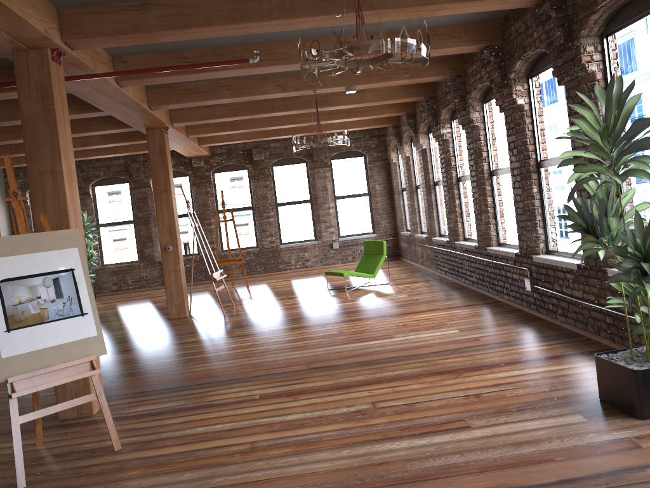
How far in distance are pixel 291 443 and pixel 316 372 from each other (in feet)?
5.02

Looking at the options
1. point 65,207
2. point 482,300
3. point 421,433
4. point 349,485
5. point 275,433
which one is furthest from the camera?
point 482,300

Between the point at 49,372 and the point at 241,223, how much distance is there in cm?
1037

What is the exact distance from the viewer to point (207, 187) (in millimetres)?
13868

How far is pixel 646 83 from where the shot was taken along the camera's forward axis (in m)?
4.38

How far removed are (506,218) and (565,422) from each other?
4.24 meters

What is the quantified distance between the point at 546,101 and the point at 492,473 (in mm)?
4266

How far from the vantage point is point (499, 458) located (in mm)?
3140

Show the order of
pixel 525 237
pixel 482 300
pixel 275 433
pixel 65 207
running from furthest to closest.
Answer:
1. pixel 482 300
2. pixel 525 237
3. pixel 65 207
4. pixel 275 433

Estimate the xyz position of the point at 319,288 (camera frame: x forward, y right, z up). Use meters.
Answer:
(10.63, -0.10, -1.33)

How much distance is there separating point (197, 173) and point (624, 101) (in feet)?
37.8

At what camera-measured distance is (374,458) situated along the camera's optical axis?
3319 mm

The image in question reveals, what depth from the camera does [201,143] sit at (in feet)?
39.3

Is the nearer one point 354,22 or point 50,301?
point 354,22

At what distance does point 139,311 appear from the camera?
10407 mm

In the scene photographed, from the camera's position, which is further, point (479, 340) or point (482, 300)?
point (482, 300)

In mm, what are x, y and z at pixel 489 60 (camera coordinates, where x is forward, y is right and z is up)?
(6407, 1877, 1798)

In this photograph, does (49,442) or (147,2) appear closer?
(49,442)

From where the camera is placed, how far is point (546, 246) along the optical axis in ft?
20.7

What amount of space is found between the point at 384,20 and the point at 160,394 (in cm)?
380

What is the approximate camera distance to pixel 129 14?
15.4 feet

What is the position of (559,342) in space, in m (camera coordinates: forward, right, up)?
(5.23, 2.18, -1.16)

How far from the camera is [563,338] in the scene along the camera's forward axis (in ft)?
17.6
